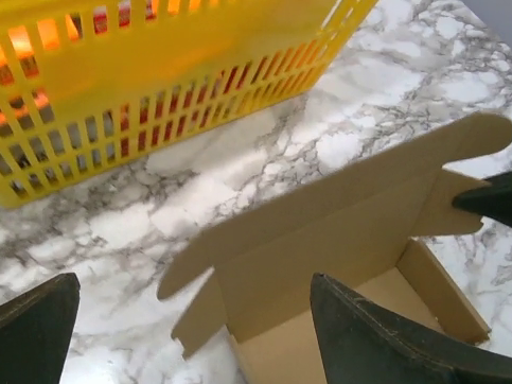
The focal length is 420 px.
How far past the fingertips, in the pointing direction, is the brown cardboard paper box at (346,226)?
~0.105 m
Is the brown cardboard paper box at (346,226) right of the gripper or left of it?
right
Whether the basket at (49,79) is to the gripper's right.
no
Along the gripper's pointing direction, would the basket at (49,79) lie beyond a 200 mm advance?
no
